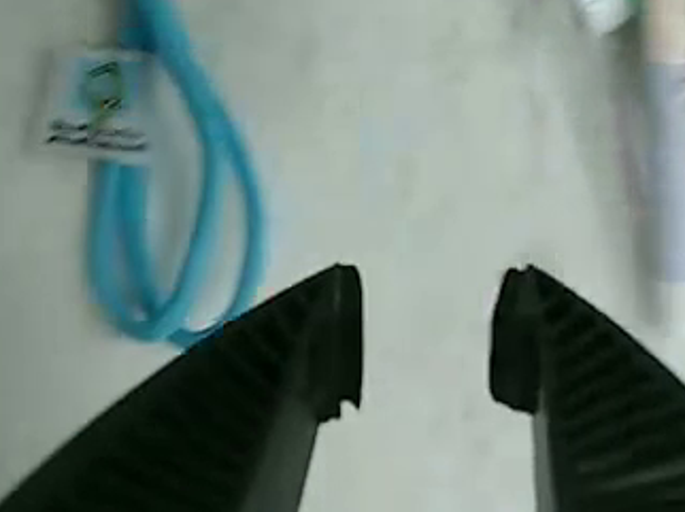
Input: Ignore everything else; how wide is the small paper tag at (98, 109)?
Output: approximately 0.025 m
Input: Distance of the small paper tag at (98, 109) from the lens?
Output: approximately 0.239 m
